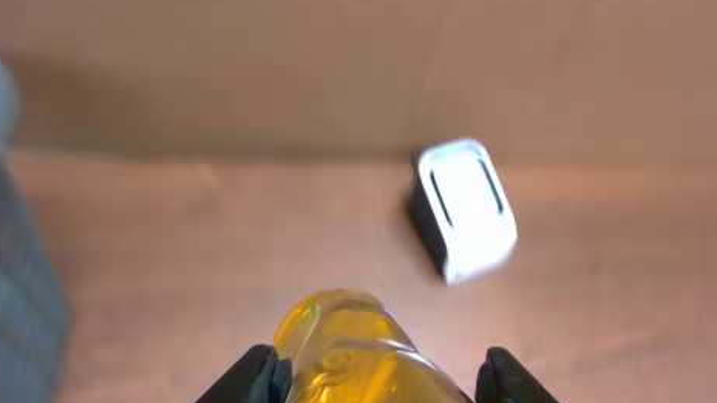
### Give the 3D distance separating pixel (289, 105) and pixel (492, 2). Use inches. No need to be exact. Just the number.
9

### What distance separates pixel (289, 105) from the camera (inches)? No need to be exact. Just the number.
22

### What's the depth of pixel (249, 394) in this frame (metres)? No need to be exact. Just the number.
0.08

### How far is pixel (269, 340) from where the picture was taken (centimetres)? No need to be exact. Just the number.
50

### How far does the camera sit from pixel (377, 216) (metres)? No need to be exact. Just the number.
0.60

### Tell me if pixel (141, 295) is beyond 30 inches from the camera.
no

